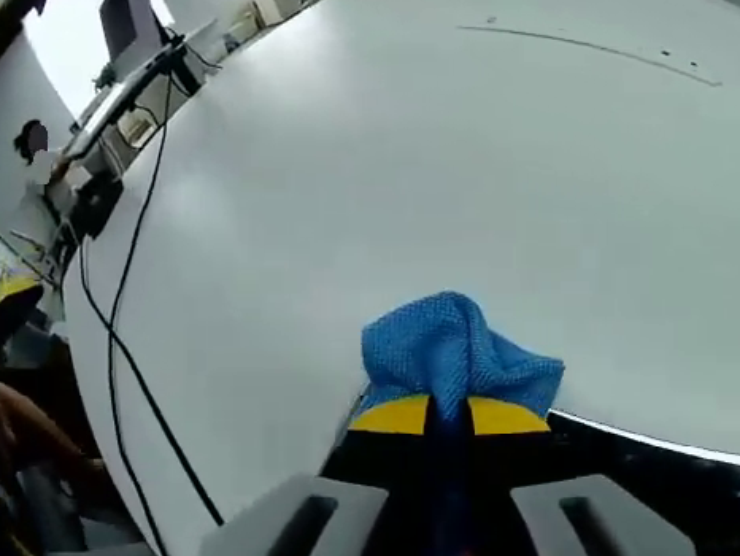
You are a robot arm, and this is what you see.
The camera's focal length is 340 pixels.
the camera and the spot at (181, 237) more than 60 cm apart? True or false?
False.
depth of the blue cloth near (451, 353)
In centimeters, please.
11.1 cm.
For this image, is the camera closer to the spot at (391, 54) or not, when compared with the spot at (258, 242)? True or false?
False.
